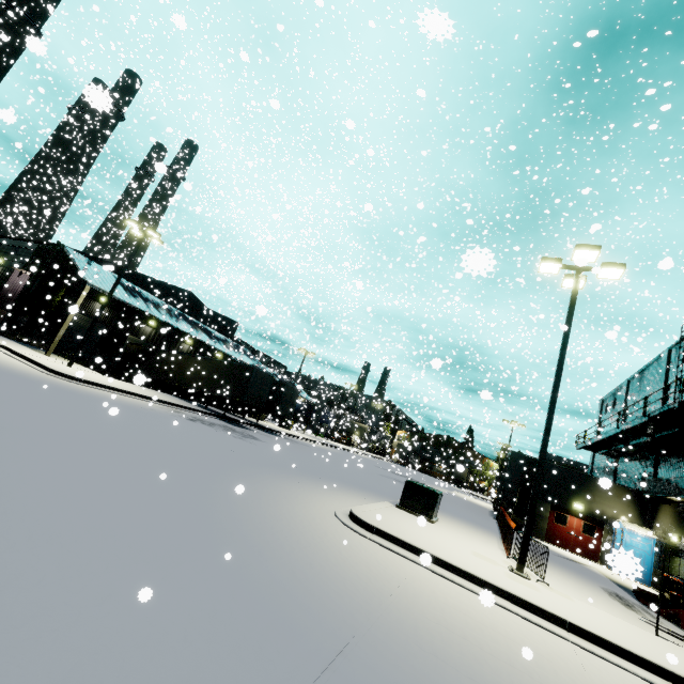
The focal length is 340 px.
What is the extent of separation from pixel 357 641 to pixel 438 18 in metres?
5.52

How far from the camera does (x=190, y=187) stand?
5.96 m

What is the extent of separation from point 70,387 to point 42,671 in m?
16.0

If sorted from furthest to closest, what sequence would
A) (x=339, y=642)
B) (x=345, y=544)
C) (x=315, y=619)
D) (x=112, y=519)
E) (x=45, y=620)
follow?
(x=345, y=544) → (x=112, y=519) → (x=315, y=619) → (x=339, y=642) → (x=45, y=620)

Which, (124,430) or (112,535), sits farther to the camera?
(124,430)

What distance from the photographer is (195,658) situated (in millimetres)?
2920

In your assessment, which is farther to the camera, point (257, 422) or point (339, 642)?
point (257, 422)

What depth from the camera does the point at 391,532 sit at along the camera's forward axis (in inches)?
342

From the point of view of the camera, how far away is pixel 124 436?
32.0ft

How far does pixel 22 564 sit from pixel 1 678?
138 centimetres

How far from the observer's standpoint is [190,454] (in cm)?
1055

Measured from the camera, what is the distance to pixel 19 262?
2888cm

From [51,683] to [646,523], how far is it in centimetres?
2948

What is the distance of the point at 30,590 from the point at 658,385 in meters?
32.6

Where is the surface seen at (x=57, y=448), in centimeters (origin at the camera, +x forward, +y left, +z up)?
(679, 565, -211)

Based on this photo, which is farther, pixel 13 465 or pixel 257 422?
pixel 257 422

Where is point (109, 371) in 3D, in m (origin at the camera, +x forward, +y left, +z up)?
(31.75, 21.58, -2.73)

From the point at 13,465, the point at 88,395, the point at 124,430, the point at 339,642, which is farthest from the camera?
the point at 88,395

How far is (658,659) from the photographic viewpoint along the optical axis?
6.43m

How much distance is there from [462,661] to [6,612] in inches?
196

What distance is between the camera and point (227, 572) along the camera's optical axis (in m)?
4.47

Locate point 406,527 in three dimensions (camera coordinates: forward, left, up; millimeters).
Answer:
(10180, -1925, -5519)

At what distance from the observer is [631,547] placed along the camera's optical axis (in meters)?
19.6
